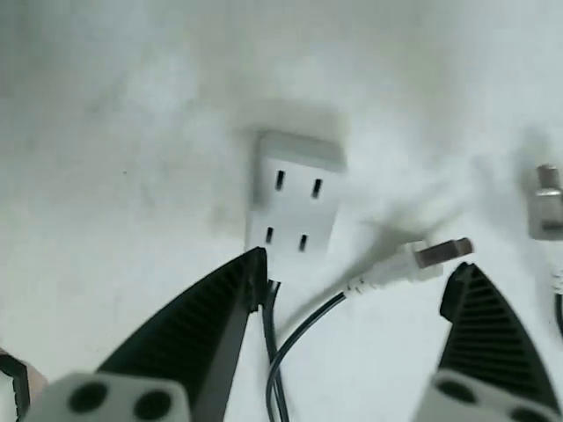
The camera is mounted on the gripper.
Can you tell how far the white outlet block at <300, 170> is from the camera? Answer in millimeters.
135 mm from the camera.
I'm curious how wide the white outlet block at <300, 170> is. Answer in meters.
Close to 0.031 m.
